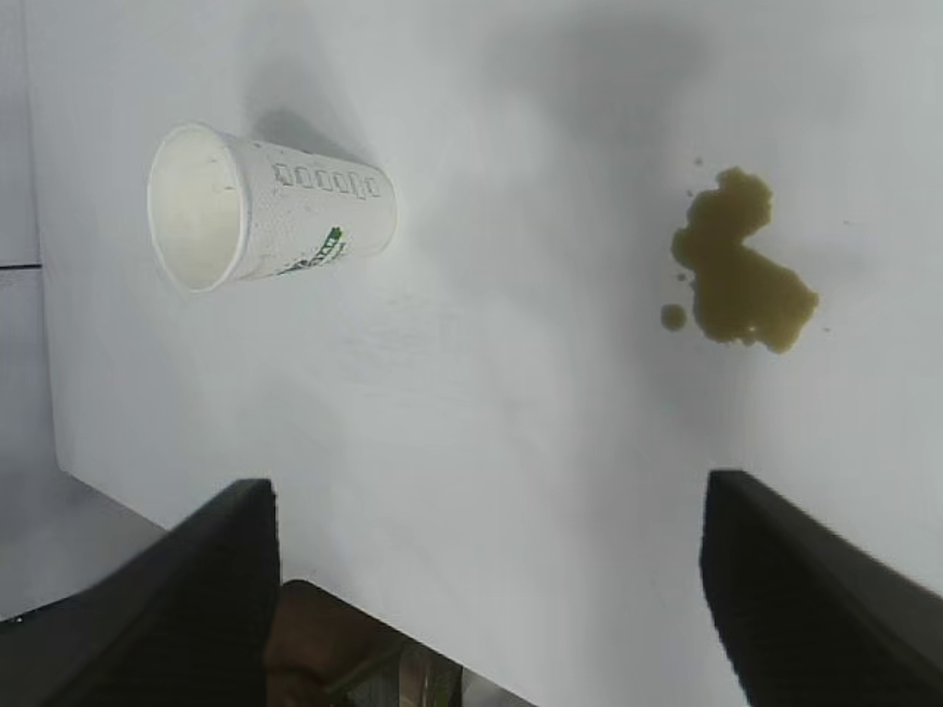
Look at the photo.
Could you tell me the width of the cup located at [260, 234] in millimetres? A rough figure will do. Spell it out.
sixty-four millimetres

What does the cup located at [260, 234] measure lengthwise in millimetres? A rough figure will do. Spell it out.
one hundred twenty-one millimetres

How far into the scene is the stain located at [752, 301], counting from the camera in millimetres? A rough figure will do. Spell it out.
three hundred five millimetres

